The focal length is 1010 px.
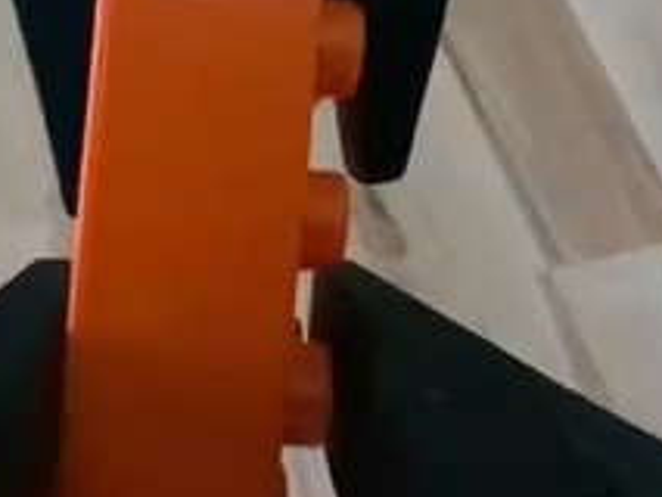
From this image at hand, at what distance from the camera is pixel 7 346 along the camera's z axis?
0.080 meters

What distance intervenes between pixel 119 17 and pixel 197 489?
4.3cm

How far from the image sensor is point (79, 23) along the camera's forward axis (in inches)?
4.14

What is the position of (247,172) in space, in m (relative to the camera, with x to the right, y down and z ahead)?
(-0.008, -0.007, 0.090)

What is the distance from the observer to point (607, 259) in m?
0.302

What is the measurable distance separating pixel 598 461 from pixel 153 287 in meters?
0.038

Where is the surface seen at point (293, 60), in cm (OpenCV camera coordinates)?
(-0.3, -1.7, 9.0)

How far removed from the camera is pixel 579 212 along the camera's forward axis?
0.309 metres

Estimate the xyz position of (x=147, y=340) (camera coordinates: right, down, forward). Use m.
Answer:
(-0.016, 0.008, 0.089)

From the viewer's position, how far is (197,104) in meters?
0.088

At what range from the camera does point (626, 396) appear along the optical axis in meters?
0.283

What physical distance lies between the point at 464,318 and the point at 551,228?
37 mm

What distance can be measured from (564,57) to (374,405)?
26.4cm

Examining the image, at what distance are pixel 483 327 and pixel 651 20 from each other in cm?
11.8

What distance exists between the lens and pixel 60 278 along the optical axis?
3.84 inches

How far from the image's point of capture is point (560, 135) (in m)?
0.322

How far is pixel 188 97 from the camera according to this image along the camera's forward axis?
0.088 metres
